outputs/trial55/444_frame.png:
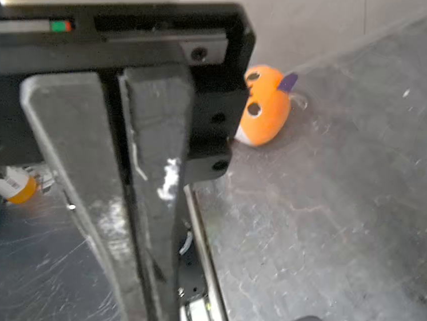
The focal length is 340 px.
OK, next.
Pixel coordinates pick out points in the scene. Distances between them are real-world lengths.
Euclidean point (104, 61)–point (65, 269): 0.553 m
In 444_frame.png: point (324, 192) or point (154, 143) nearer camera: point (154, 143)
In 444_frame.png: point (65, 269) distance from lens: 0.561 m
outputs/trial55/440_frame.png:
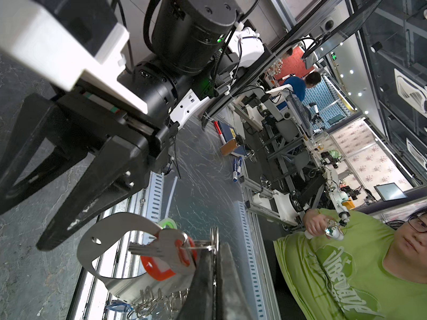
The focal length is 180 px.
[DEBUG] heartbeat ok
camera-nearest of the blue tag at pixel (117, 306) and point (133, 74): point (133, 74)
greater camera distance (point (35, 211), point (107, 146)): point (35, 211)
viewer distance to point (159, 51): 0.160 m
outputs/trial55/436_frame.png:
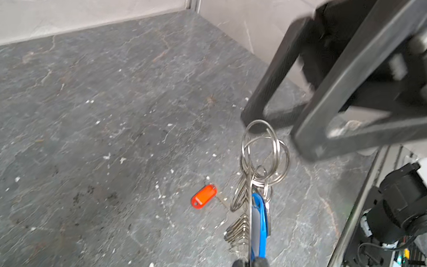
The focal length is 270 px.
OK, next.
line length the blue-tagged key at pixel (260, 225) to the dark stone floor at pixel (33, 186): 0.404 m
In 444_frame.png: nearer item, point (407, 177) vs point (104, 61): point (104, 61)
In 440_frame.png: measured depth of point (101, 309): 0.305 m
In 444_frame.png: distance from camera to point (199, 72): 0.128 m
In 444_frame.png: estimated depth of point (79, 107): 0.089 m
